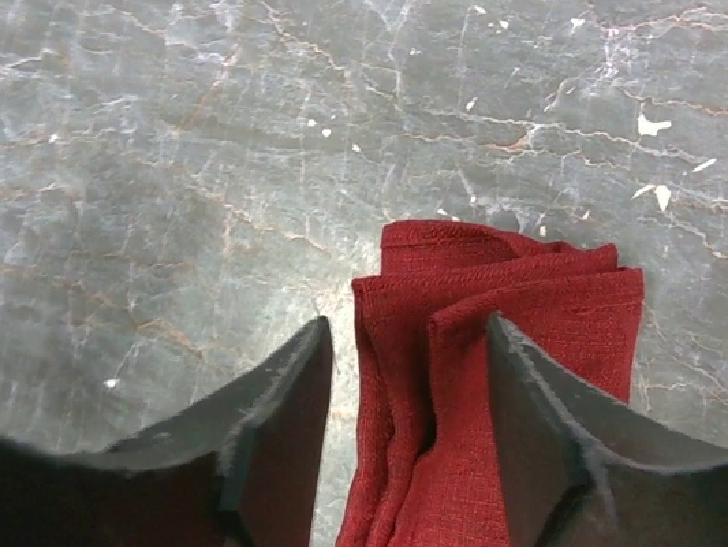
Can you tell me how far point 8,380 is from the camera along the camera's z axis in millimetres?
259

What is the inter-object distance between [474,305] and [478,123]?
2.76 inches

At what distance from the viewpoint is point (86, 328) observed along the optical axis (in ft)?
0.824

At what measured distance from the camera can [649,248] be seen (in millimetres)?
195

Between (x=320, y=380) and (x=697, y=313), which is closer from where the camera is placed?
(x=320, y=380)

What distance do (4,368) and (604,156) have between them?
25.5 cm

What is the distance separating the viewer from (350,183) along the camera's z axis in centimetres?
22.5

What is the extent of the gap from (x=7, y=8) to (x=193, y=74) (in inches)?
3.87

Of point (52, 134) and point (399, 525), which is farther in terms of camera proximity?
point (52, 134)

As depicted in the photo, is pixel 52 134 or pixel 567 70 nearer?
pixel 567 70

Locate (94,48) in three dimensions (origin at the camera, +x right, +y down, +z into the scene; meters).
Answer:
(-0.113, -0.095, 0.258)

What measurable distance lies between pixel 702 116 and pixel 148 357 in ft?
0.740

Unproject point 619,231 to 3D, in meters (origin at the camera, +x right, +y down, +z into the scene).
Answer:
(0.089, -0.014, 0.198)

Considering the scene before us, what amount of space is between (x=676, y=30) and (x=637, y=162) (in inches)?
1.91

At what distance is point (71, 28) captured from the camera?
0.860 feet

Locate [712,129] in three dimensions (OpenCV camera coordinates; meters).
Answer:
(0.120, -0.050, 0.192)

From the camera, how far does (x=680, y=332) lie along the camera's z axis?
7.52 inches

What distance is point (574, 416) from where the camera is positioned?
84 millimetres

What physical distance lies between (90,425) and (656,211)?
0.232 meters

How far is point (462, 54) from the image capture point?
0.216 metres

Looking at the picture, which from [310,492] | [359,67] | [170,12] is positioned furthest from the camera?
[170,12]

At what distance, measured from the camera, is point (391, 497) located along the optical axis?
19.3cm

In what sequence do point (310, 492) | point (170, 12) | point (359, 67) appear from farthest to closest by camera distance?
1. point (170, 12)
2. point (359, 67)
3. point (310, 492)
